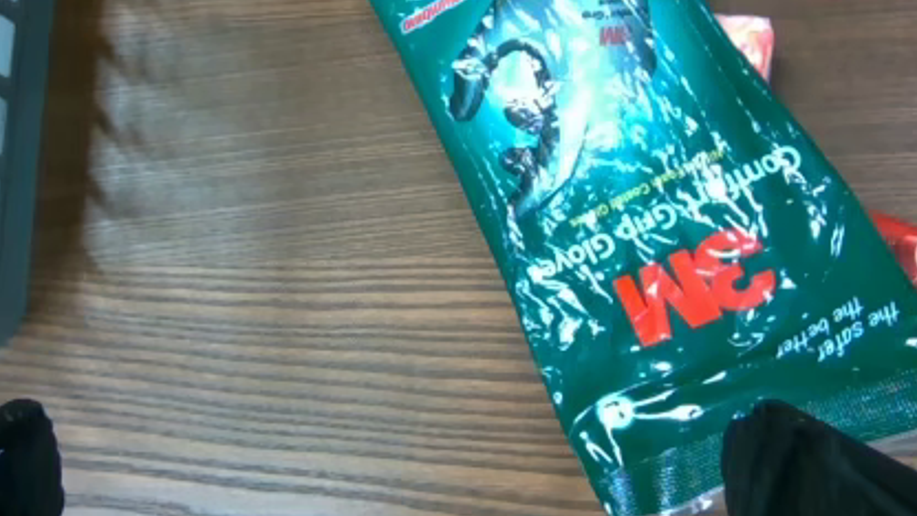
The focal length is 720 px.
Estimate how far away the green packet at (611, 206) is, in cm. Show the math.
Physical span ≈ 12.7 cm
Endpoints: (503, 274), (777, 102)
Span in the image = √((777 − 503)² + (274 − 102)²) = 324 px
Depth = focal length × physical span / span in the image = 720 × 12.7 / 324 = 28.2 cm
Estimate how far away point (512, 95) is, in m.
0.31
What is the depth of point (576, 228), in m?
0.30
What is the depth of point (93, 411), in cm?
34.2
